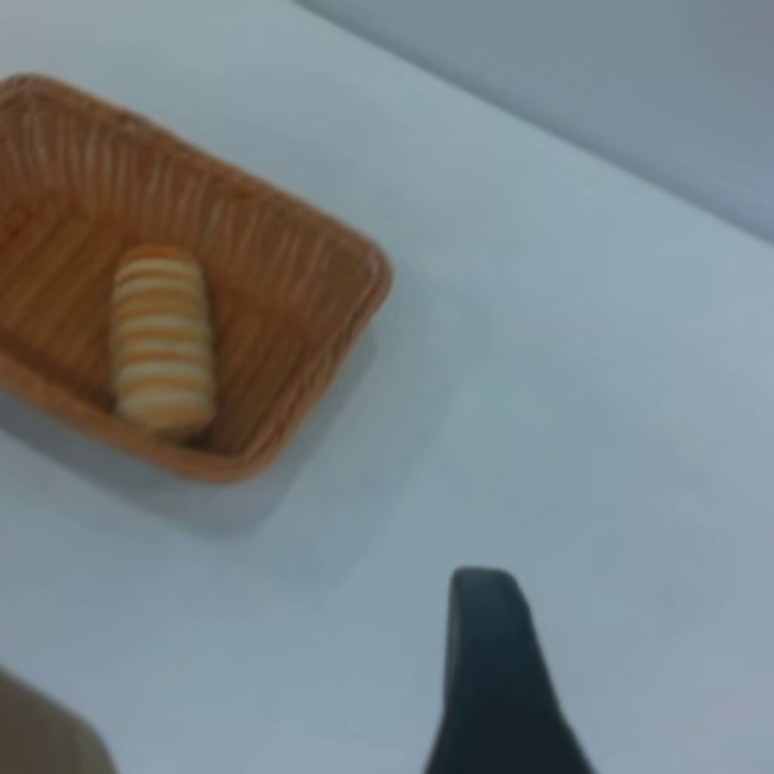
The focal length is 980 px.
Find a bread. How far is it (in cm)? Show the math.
Position in the image: (163, 339)
Opposite edges: (110, 345), (211, 341)
Size in the image = √((211 - 110)² + (345 - 341)²) = 101 px
Physical size ≈ 6.4 cm
Distance from the camera = focal length × physical size / size in the image = 980 × 6.4 / 101 = 62.1 cm
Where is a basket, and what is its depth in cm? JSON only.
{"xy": [187, 460], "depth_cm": 54.2}
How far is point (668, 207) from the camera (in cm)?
76.1
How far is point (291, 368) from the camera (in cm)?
65.8
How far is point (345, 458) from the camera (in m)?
0.64
